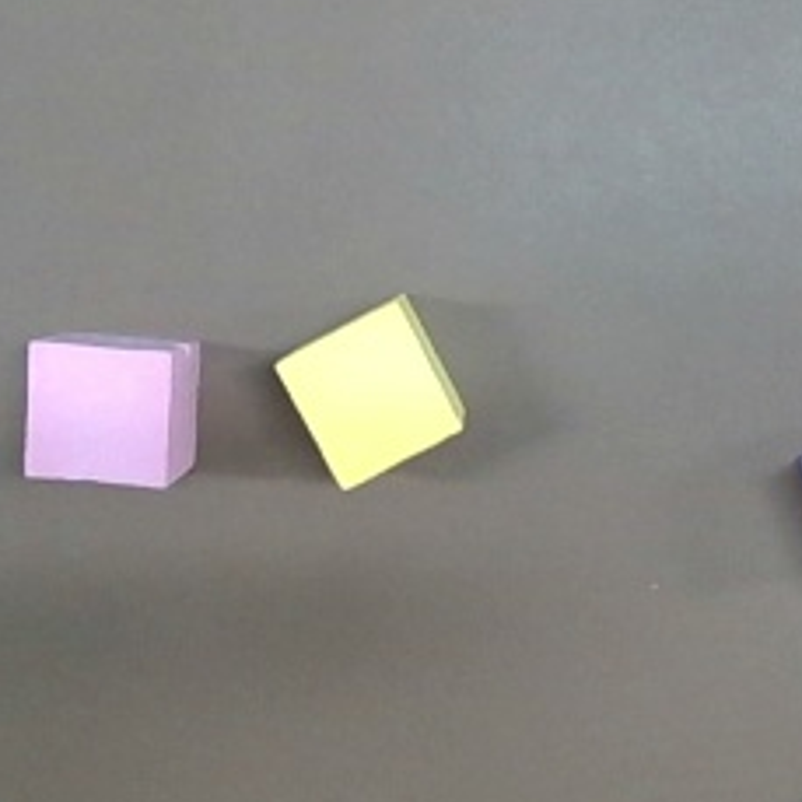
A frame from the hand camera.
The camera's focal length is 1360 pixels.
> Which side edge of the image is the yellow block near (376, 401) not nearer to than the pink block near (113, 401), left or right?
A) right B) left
B
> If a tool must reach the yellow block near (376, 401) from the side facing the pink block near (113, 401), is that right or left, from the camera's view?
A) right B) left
B
